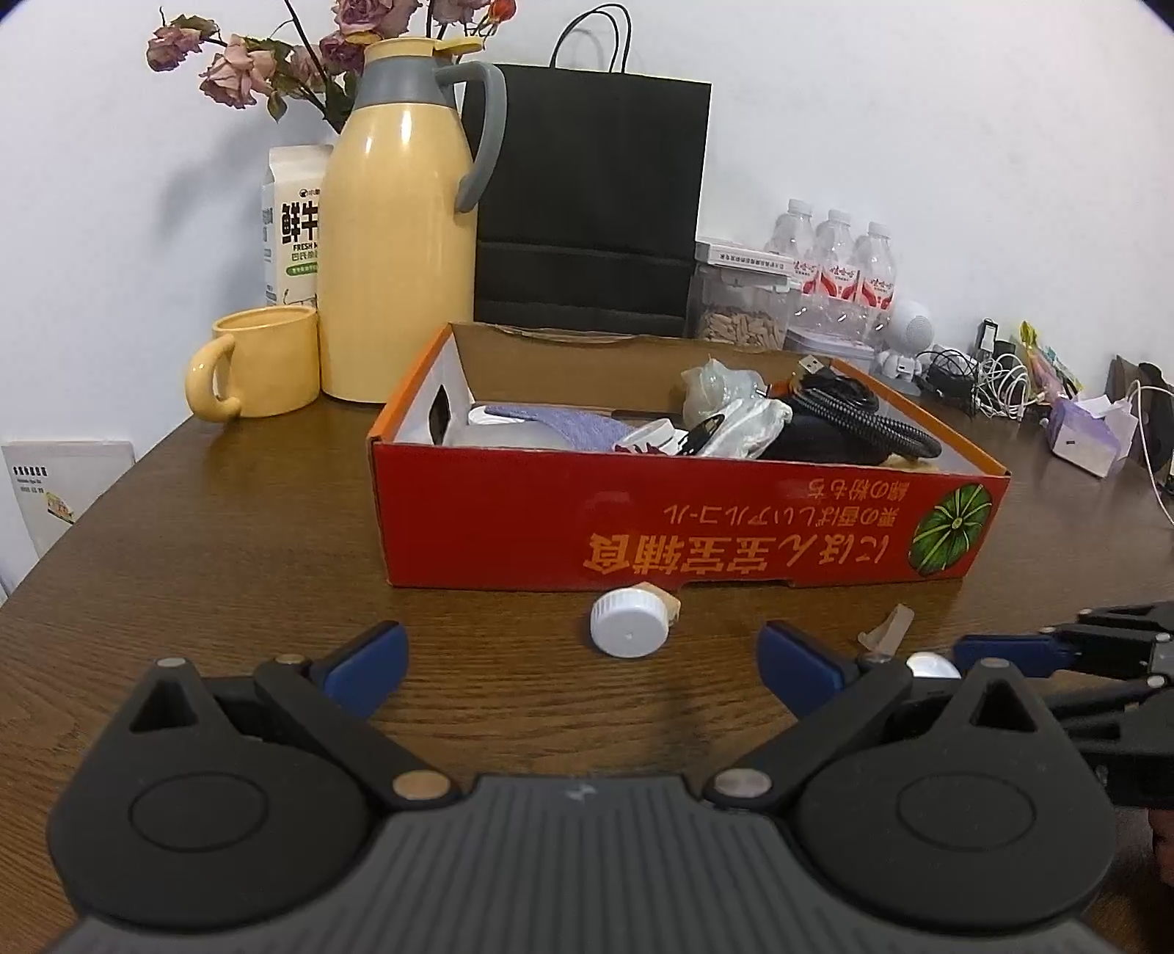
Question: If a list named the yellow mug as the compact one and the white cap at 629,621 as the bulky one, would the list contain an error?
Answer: yes

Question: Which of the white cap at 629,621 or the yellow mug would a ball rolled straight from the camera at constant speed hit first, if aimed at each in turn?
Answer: the white cap

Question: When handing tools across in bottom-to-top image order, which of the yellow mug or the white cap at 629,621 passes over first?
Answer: the white cap

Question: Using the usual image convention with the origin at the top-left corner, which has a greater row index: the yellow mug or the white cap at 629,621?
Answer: the white cap

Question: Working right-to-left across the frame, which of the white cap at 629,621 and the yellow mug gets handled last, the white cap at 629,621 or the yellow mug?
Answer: the yellow mug

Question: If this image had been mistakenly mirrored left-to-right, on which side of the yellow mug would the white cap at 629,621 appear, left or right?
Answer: left

